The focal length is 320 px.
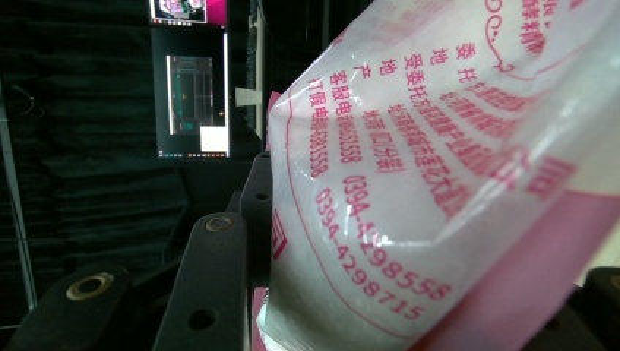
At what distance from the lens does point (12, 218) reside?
97.78 inches

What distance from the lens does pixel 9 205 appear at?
245.4 centimetres

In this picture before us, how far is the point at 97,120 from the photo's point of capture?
8.007 feet

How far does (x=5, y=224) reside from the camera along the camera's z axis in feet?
8.17

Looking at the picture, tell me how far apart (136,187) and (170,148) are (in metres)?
0.75

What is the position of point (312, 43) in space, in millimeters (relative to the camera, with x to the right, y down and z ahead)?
(9, -582, 1390)

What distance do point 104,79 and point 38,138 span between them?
2.218 feet

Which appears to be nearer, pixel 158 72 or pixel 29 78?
pixel 158 72

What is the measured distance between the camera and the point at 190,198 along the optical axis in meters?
2.38

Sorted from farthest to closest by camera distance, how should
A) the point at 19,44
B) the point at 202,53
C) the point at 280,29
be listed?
1. the point at 19,44
2. the point at 202,53
3. the point at 280,29

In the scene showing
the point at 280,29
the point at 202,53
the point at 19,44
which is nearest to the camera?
the point at 280,29

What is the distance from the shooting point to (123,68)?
7.788ft

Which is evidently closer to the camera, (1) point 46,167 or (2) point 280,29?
(2) point 280,29

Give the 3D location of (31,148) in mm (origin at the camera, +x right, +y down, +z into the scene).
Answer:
(-2127, -209, 2403)

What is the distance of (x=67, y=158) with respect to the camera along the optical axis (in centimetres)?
246.7

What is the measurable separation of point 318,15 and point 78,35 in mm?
1973

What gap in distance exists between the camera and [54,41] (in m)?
2.26

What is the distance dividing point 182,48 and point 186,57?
57mm

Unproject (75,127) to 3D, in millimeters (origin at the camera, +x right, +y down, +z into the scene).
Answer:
(-1809, -369, 2426)

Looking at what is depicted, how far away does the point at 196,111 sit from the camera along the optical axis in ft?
6.76

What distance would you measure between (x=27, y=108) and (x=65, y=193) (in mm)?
680

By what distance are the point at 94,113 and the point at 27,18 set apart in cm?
72.6
